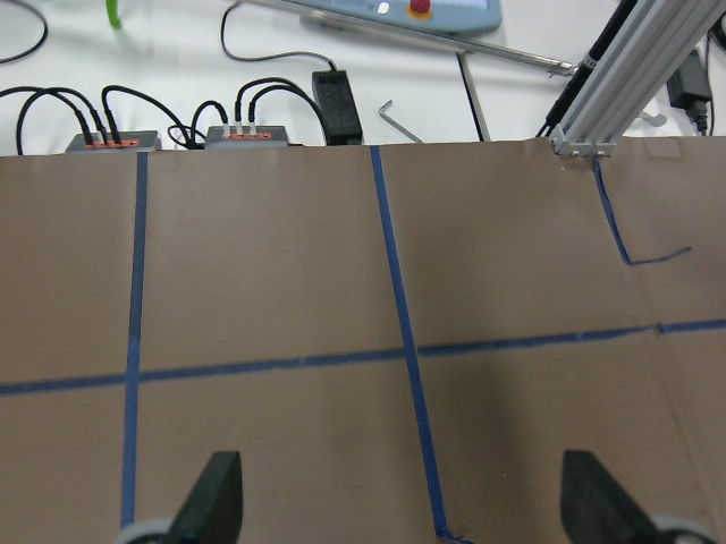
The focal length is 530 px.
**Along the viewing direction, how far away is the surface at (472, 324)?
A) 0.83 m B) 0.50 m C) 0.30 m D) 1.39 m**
B

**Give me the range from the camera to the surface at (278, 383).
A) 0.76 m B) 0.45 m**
B

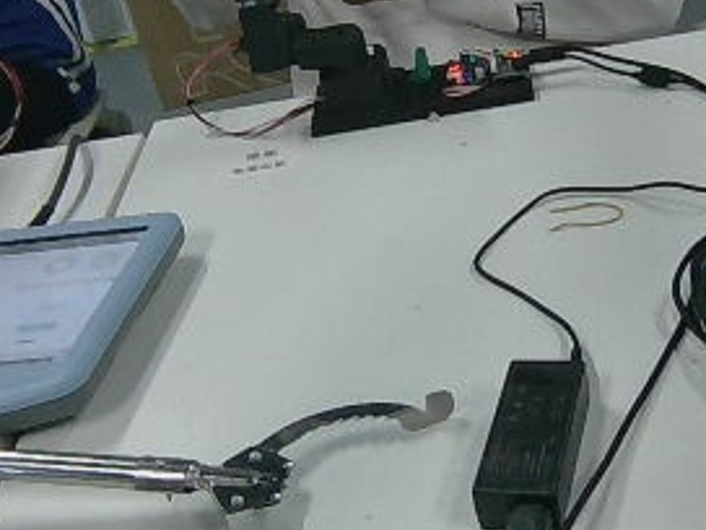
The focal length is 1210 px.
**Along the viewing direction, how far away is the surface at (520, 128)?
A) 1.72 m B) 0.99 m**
B

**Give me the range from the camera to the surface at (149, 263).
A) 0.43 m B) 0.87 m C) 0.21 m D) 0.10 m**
B

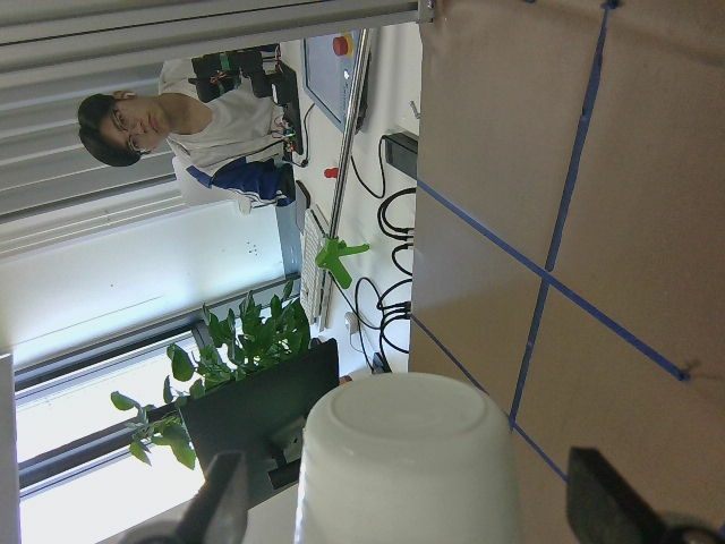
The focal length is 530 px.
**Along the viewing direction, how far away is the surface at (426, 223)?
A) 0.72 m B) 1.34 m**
A

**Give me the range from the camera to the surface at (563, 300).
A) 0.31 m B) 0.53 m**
B

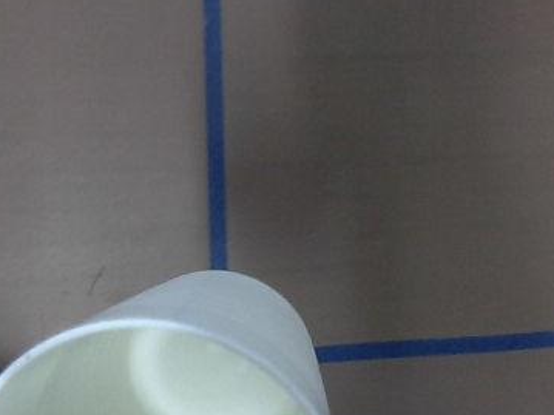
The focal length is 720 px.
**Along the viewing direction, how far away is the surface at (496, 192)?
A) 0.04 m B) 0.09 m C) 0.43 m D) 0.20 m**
C

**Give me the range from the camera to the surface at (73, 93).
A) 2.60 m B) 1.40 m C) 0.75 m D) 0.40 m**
D

